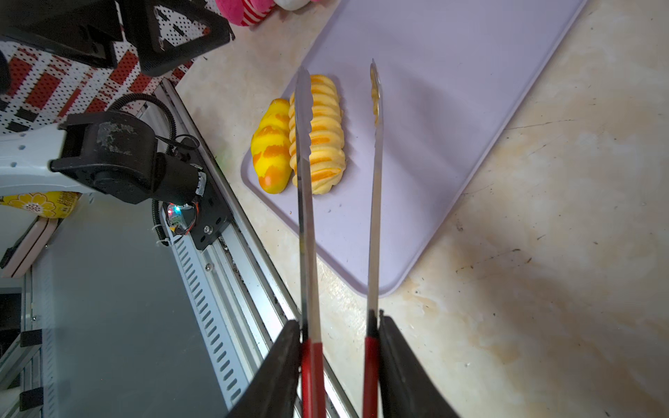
Question: Is the lilac tray seen at (461, 55) right of the gripper or left of it? Answer in JSON.
Answer: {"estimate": "right"}

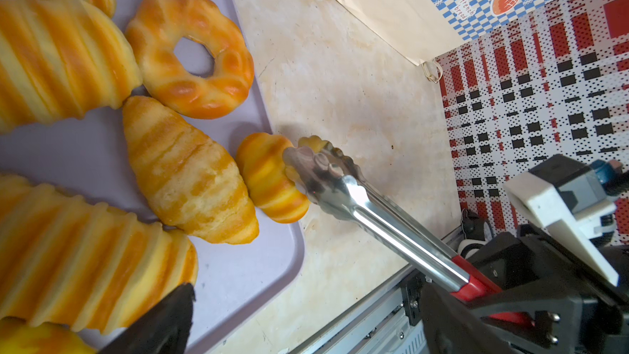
Question: Is the donut seen at (177, 16) right of the gripper or left of it? Answer in JSON.
Answer: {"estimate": "left"}

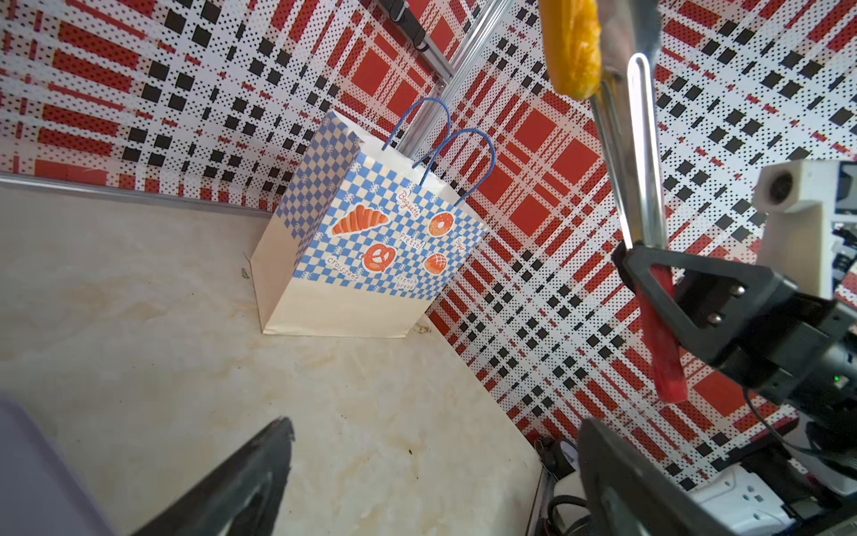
Question: Is the bag seen at (370, 237) right of the gripper or left of it? Answer in JSON.
Answer: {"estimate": "left"}

